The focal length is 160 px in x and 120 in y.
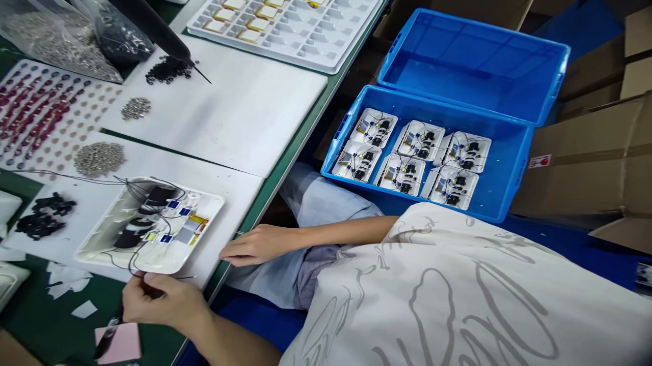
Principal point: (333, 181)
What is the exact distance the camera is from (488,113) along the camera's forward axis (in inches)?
19.84

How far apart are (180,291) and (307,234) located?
22.1cm

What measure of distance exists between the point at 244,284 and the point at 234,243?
305 mm

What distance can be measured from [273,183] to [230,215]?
0.111m

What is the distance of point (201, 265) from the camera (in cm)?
28.9

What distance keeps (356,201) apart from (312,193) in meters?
0.137

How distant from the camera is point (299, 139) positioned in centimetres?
33.3

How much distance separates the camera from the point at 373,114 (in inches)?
24.03

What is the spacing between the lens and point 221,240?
0.298m

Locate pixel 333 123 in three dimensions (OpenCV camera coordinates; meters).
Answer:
(-0.002, -0.339, 0.702)

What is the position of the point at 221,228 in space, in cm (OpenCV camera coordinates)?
(-21.1, 11.8, 29.7)

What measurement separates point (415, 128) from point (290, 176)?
517 millimetres

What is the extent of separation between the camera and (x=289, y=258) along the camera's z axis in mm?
444

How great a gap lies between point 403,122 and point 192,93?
62.9cm

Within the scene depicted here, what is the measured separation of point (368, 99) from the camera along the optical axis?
1.890 feet

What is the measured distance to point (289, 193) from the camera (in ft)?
1.648

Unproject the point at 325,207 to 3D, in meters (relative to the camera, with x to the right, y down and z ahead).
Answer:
(-0.025, 0.099, 0.444)

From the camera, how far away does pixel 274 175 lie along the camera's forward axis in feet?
1.066
